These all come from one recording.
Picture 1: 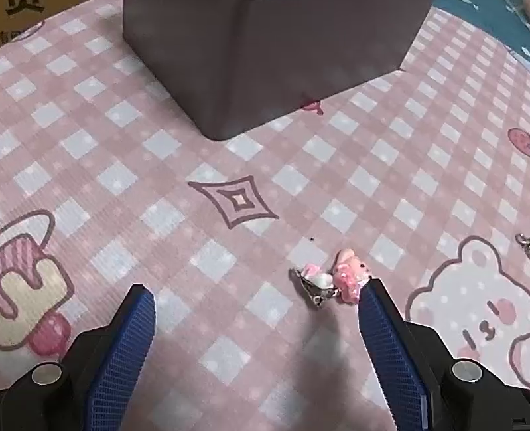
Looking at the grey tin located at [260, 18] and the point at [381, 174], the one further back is the point at [381, 174].
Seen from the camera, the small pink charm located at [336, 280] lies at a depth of 14 cm.
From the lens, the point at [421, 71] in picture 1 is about 24 cm away.
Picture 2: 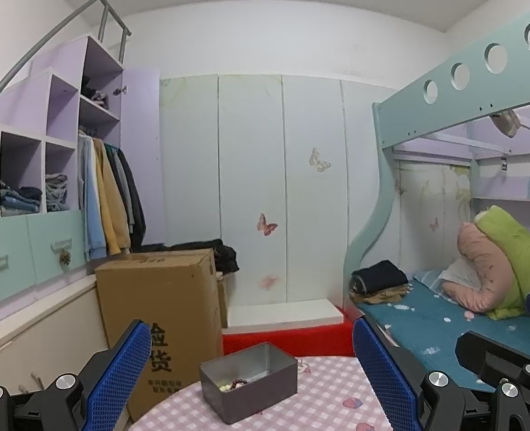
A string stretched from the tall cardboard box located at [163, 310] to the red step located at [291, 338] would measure 73 cm.
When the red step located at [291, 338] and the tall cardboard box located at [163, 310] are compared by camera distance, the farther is the red step.
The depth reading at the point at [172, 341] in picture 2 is 96 cm.
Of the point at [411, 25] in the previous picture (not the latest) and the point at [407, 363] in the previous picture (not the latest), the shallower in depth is the point at [407, 363] in the previous picture (not the latest).
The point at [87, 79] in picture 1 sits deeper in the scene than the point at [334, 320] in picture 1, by 3 cm.
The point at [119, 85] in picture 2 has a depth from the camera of 149 cm.
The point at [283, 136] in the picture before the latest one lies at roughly 18 cm from the camera.
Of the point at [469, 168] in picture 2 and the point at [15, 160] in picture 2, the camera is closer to the point at [15, 160] in picture 2.
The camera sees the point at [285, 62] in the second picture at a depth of 169 cm.
